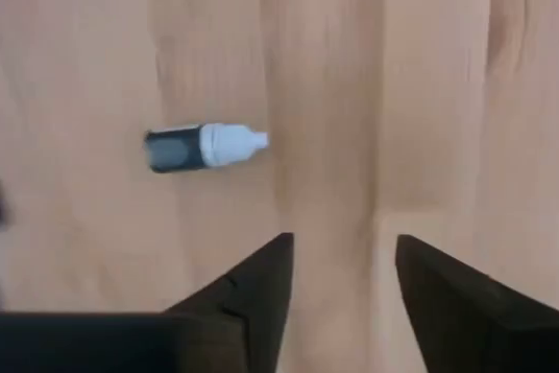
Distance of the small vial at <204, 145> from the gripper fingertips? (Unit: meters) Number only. 0.072
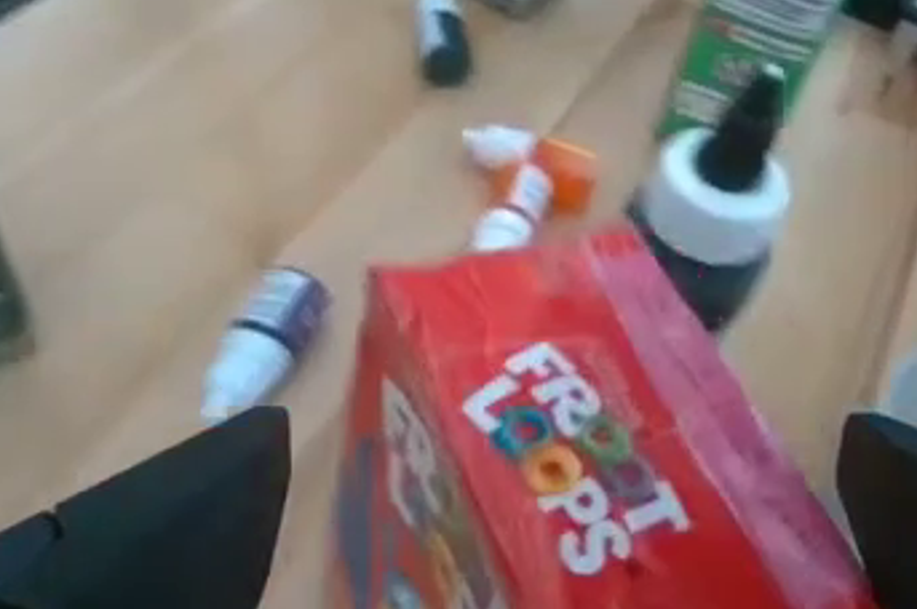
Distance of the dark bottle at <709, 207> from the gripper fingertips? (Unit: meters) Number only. 0.081
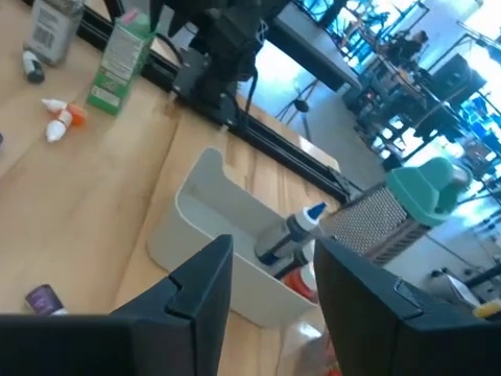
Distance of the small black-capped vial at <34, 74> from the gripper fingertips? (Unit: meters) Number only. 0.430
